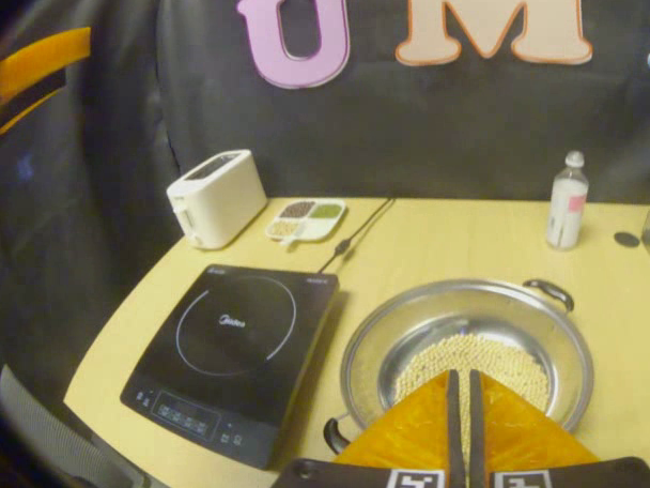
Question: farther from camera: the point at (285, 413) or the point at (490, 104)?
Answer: The point at (490, 104).

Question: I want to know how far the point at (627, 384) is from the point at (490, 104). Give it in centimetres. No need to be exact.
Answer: About 61 centimetres.

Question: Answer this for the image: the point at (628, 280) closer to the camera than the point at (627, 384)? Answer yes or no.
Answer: No.

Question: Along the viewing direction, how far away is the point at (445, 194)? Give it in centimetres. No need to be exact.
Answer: About 75 centimetres.

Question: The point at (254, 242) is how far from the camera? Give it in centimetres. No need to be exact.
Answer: About 79 centimetres.

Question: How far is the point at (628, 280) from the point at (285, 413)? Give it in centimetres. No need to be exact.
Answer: About 58 centimetres.

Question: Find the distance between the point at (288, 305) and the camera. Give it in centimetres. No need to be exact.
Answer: About 51 centimetres.

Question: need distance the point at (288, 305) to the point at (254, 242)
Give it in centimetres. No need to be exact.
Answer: About 31 centimetres.

